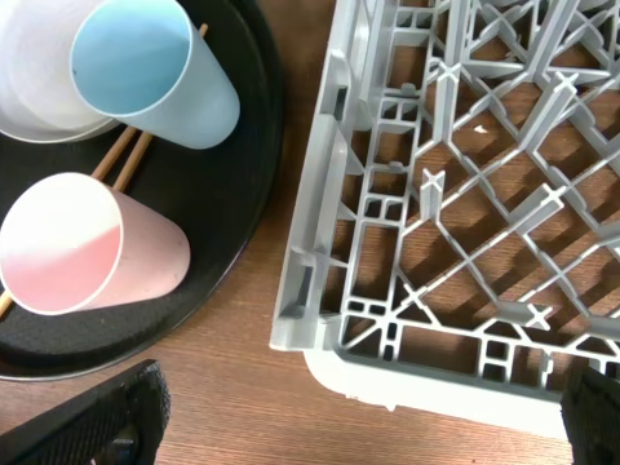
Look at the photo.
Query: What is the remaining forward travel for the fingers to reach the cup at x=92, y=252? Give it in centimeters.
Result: 17.6 cm
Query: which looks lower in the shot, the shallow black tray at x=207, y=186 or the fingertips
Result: the fingertips
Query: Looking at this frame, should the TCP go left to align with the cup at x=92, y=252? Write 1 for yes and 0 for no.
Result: 1
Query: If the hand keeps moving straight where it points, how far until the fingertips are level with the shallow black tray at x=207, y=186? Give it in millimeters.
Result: 221 mm
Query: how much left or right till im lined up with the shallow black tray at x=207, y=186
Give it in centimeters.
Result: left 11.6 cm
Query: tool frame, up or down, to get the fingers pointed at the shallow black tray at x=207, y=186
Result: down
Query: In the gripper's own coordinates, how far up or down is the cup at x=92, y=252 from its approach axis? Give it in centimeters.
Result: down 5.8 cm
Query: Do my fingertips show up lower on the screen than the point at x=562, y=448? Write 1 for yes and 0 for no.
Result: 0
